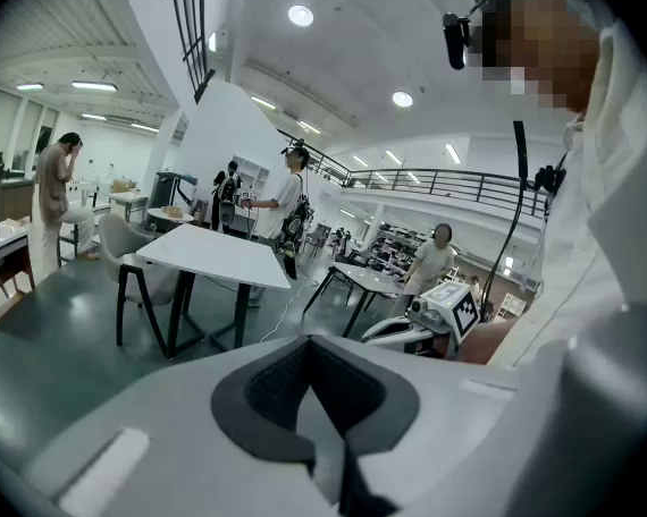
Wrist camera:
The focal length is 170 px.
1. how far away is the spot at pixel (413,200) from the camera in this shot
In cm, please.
432 cm
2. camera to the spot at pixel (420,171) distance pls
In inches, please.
177 in
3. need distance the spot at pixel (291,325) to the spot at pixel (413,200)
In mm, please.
4497 mm
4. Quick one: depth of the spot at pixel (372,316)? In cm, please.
247 cm
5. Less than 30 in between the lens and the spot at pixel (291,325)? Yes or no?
No
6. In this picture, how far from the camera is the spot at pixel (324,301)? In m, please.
2.49 m
